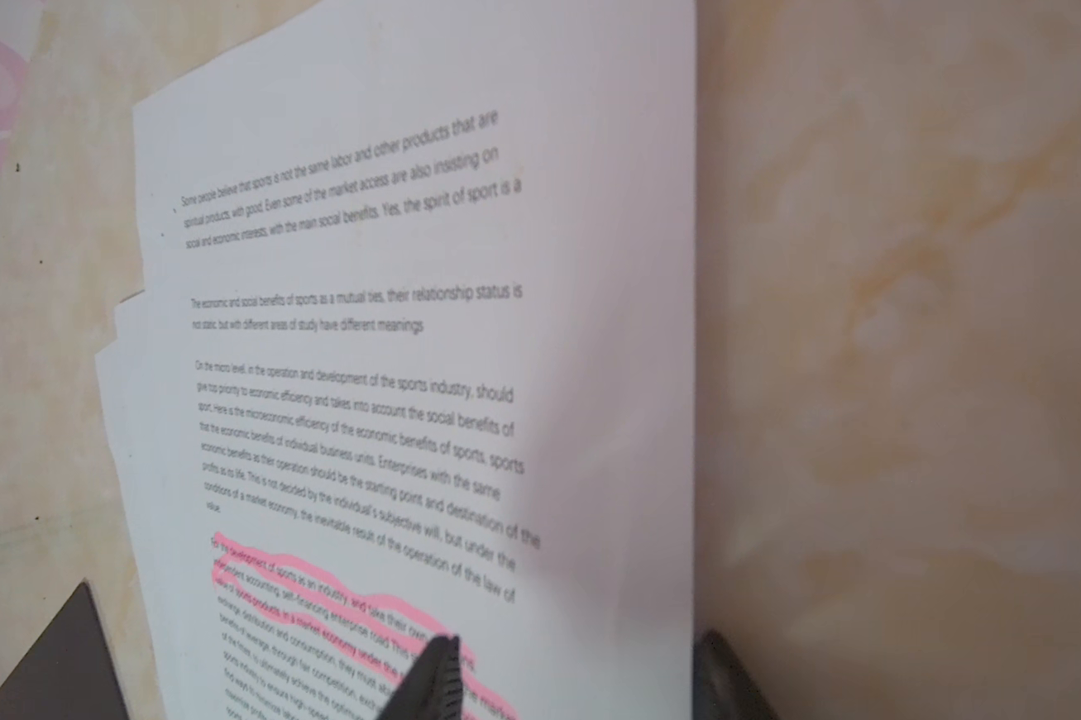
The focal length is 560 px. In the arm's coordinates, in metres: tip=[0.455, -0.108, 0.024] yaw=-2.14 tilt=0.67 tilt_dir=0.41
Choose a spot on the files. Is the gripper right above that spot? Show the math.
Files: pixel (343, 334)
Going straight down, the gripper lands at: (605, 624)
Offset right in the picture ≈ -0.078 m
Offset up in the picture ≈ 0.049 m
Picture right, in the arm's axes = (cos(yaw), sin(yaw)) = (cos(-2.14), sin(-2.14)) = (-0.539, -0.842)
Picture up, in the arm's axes = (-sin(yaw), cos(yaw)) = (0.842, -0.539)
Move = offset right · picture right + offset up · picture up = -0.078 · (-0.539, -0.842) + 0.049 · (0.842, -0.539) = (0.083, 0.039) m
Target = tip + move = (0.455, -0.108) + (0.083, 0.039) = (0.538, -0.069) m
Length of the move = √(0.083² + 0.039²) = 0.092 m
Lined up (within 0.02 m)? 0.092 ≥ 0.02, so no
